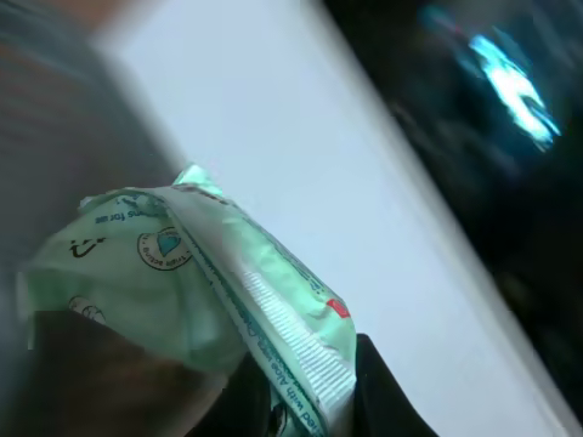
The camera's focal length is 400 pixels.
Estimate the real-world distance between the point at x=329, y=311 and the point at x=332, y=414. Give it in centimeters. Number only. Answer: 2.4
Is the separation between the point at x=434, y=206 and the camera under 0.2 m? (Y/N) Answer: N
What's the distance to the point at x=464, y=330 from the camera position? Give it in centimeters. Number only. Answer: 55.5
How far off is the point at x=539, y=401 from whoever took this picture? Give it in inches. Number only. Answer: 22.4
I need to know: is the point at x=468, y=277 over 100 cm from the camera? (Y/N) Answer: N
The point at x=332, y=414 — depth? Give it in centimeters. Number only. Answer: 6.3
